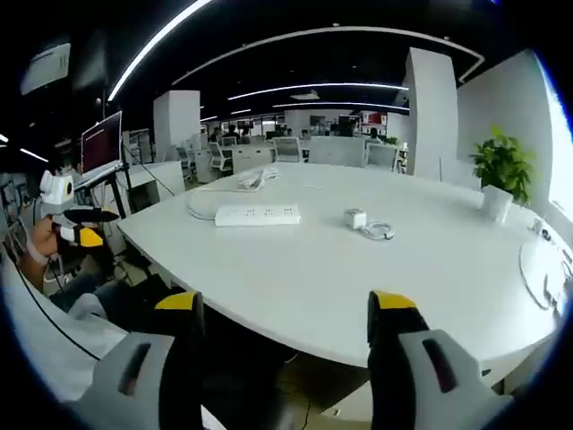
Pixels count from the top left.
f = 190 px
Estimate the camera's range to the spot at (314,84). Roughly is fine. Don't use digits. Four hundred six centimetres.
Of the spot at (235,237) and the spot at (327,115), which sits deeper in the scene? The spot at (327,115).
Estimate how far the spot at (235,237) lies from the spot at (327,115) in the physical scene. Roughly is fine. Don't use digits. Five hundred thirty-four centimetres.
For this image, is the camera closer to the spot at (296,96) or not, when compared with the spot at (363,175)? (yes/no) No.
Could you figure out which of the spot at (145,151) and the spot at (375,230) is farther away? The spot at (145,151).
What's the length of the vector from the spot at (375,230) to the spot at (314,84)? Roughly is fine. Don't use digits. Five hundred three centimetres.
